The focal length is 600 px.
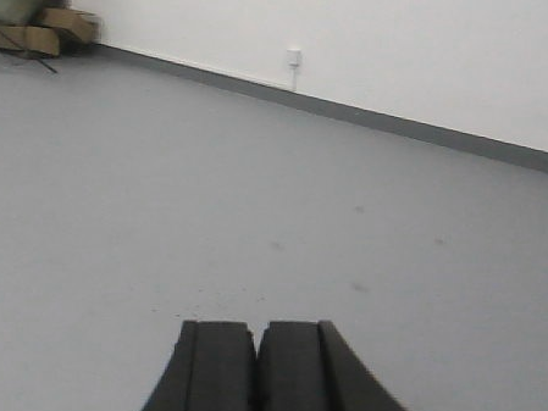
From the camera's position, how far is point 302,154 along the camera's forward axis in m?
2.895

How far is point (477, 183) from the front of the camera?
2480mm

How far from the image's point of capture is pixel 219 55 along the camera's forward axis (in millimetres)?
4269

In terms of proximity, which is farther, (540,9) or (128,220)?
(540,9)

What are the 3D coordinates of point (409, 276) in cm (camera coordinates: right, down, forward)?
(40.1, 21.1, 182.0)

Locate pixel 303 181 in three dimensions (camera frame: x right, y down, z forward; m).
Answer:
(0.122, -0.103, 2.569)

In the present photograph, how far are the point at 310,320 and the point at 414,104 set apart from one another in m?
2.050

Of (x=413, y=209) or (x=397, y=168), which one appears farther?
(x=397, y=168)

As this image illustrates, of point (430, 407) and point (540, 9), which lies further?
point (540, 9)

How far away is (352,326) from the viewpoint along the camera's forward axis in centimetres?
159.4

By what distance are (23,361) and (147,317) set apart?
1.076 feet

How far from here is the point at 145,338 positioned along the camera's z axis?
62.42 inches

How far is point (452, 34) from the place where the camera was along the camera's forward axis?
3.046 m

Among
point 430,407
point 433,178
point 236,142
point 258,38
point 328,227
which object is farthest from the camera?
point 258,38

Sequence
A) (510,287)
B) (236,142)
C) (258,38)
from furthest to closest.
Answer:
(258,38)
(236,142)
(510,287)

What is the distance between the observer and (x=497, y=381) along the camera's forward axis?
142.4 centimetres

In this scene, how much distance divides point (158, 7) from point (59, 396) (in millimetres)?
3787

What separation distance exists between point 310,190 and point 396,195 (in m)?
0.337

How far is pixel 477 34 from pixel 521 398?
206.1 cm

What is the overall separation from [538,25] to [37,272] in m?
2.330

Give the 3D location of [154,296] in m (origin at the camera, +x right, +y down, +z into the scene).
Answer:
(-0.356, 0.273, 1.798)

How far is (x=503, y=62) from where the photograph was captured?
2.911 metres

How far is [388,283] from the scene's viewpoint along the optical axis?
1.786 metres
